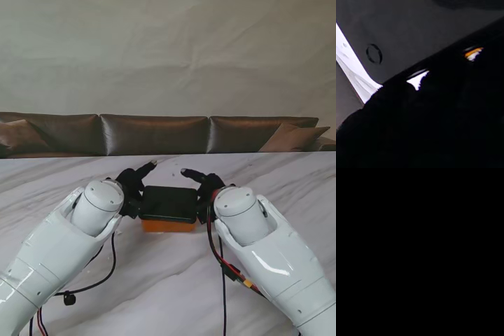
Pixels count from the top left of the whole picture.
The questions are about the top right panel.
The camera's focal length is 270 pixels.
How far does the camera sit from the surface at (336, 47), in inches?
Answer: 16 inches
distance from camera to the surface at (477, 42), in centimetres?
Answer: 12 centimetres
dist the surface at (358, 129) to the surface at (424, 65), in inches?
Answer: 2 inches
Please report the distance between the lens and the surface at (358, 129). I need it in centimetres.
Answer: 12 centimetres
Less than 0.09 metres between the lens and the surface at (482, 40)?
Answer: no
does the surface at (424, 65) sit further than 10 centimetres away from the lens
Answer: yes
